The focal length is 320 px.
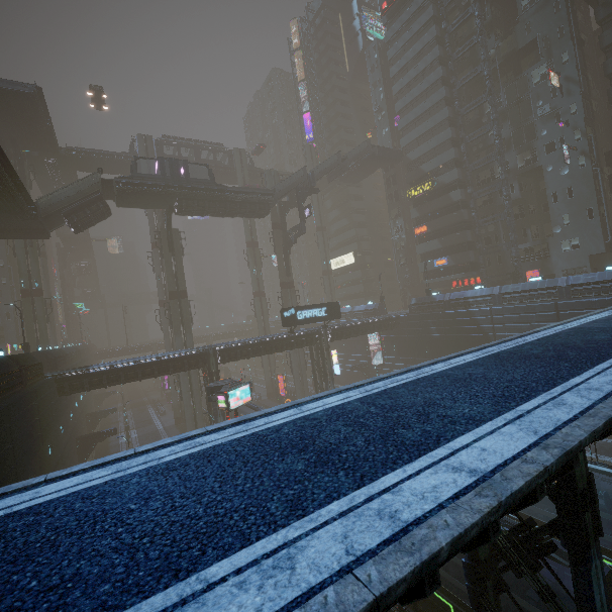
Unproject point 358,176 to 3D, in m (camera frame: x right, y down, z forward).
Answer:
(9.77, -24.34, 60.80)

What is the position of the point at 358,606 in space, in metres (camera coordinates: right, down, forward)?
(0.35, 2.01, 2.16)

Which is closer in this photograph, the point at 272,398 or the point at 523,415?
the point at 523,415

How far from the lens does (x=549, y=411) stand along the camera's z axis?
496 cm

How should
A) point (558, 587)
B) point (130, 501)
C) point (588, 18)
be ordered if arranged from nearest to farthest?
point (130, 501) < point (558, 587) < point (588, 18)

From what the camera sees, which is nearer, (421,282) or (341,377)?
(421,282)

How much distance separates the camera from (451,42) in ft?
153

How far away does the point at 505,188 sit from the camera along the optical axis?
1650 inches

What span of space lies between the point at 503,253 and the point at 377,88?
3819 cm

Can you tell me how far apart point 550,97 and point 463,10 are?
20057 mm

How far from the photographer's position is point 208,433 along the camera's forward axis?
6.21 metres

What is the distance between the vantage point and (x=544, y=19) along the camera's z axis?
38.3m

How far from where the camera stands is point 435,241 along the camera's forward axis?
50.5 m

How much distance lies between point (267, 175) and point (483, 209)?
31924 millimetres

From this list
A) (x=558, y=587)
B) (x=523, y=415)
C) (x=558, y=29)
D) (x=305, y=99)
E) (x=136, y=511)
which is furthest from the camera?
(x=305, y=99)

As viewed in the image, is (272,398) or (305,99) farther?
(305,99)

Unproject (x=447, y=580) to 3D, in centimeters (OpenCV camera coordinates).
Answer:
(638, 1233, 1452)

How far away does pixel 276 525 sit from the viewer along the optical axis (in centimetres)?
314

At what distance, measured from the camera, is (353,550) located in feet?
8.91

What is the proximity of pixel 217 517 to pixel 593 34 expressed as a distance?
68.4 meters

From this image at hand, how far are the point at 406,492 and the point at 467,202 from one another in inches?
2073

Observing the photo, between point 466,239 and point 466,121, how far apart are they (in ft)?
57.9

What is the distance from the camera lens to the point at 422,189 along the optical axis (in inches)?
2019
